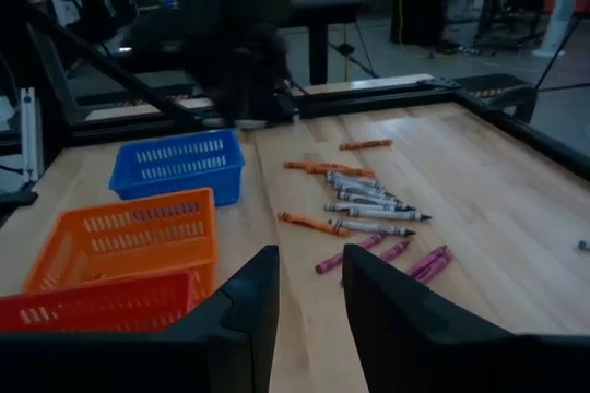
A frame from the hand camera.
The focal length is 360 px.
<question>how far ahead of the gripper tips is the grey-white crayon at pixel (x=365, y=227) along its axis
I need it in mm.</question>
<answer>It's 251 millimetres.</answer>
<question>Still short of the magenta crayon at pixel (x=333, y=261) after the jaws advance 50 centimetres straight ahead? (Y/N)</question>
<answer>N</answer>
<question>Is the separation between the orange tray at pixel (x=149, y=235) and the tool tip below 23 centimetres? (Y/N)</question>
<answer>N</answer>
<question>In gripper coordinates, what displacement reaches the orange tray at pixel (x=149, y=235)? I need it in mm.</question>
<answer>In the end effector's own frame, reaching the orange tray at pixel (x=149, y=235) takes a move of 146 millimetres to the left, 115 millimetres down and 244 millimetres forward.</answer>
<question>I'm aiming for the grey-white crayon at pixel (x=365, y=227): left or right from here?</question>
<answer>right</answer>
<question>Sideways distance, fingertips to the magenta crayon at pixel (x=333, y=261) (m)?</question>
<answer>It's 0.045 metres to the right.</answer>
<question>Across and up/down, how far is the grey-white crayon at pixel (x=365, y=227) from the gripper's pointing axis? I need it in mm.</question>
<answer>It's 85 millimetres to the right and 109 millimetres down in the gripper's frame.</answer>
